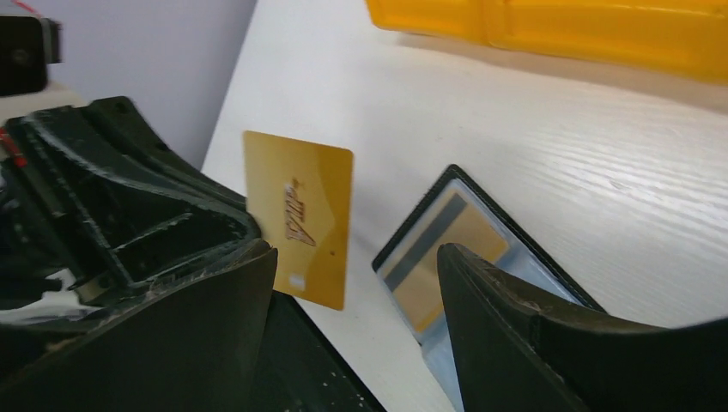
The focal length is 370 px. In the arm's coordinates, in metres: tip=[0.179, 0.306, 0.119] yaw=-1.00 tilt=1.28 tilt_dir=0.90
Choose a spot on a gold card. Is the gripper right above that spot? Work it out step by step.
Gold card: at (296, 171)
Spot straight below the gripper: (493, 268)
Error right in the picture ≈ -0.020 m
Error up in the picture ≈ 0.034 m
Picture right, in the arm's axes = (cos(yaw), sin(yaw)) = (cos(-1.00), sin(-1.00)) = (0.540, -0.841)
Picture up, in the arm's axes = (-sin(yaw), cos(yaw)) = (0.841, 0.540)
Move = error right × picture right + error up × picture up = -0.020 × (0.540, -0.841) + 0.034 × (0.841, 0.540) = (0.018, 0.035) m
Goal = tip + move = (0.179, 0.306) + (0.018, 0.035) = (0.197, 0.341) m
Distance to move = √(0.018² + 0.035²) = 0.039 m
Lined up (within 0.02 m)? 0.039 ≥ 0.02, so no
